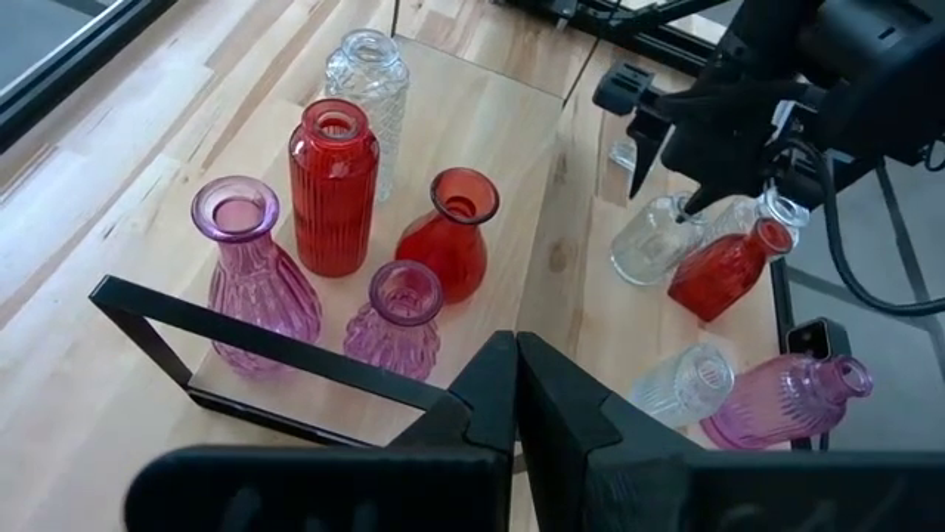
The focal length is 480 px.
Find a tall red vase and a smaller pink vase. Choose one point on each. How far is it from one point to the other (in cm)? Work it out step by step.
Tall red vase: pixel (332, 142), depth: about 25.4 cm
Smaller pink vase: pixel (392, 340), depth: about 25.4 cm
Offset across the image: about 11.0 cm
Depth offset = 25.4 - 25.4 = 0.0 cm
Distance = sqrt(offset across the image^2 + depth offset^2) = sqrt(11.0^2 + 0.0^2) = 11.0 cm
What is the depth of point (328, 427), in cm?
30.5
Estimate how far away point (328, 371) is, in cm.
19.1
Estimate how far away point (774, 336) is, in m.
0.498
